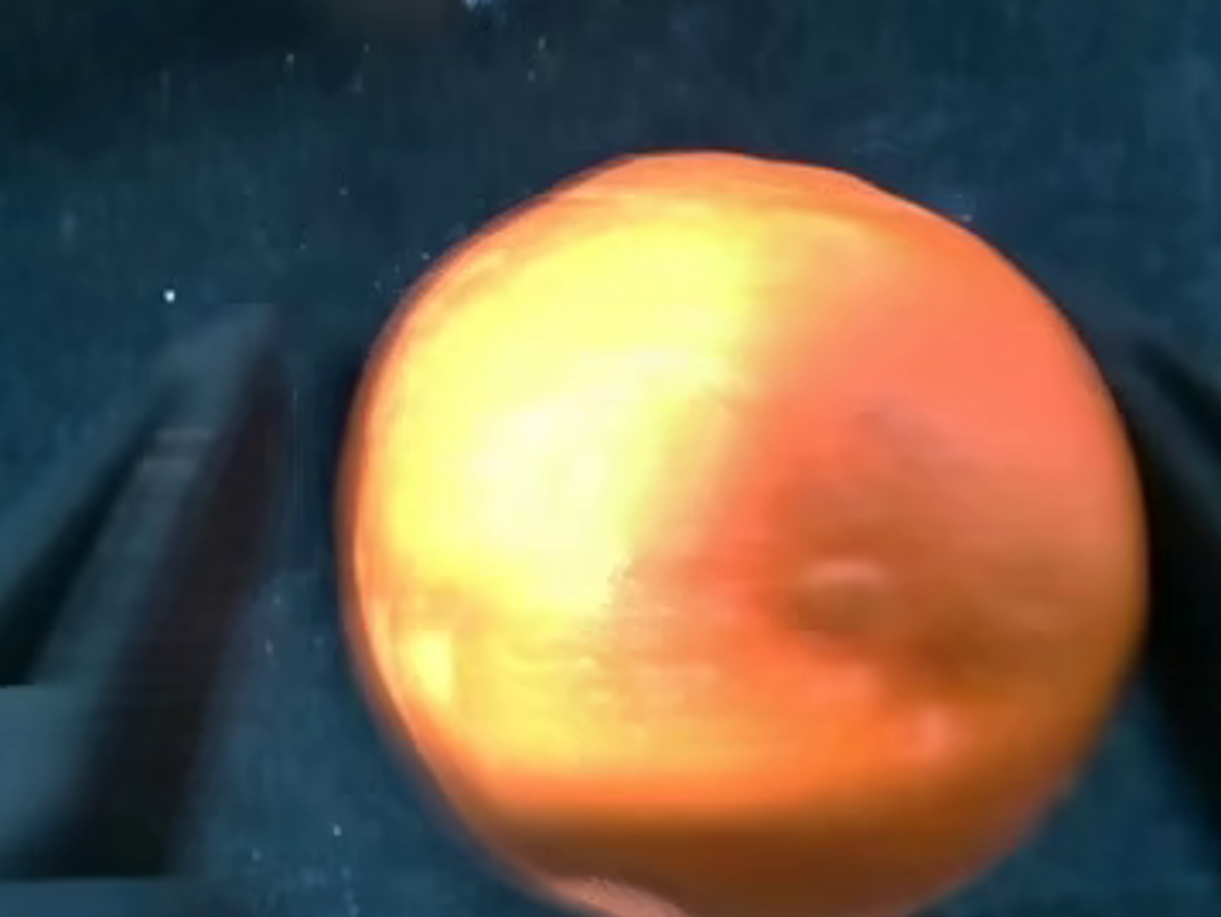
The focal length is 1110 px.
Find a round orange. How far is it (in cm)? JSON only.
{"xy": [741, 495], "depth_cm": 7.5}
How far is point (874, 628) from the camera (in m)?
0.075
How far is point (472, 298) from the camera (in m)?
0.087
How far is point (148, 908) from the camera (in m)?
0.066
